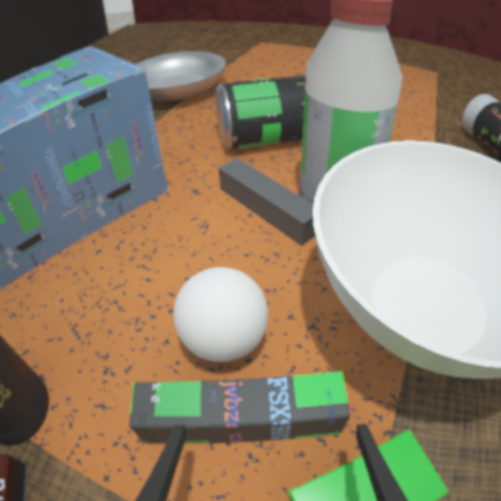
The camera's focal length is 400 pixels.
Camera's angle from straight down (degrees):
44
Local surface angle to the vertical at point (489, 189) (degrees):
22
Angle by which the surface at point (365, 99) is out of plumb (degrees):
0
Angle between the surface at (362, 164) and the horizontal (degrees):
78
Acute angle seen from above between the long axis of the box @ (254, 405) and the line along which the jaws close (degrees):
4
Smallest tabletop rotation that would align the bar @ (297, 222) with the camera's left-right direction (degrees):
48
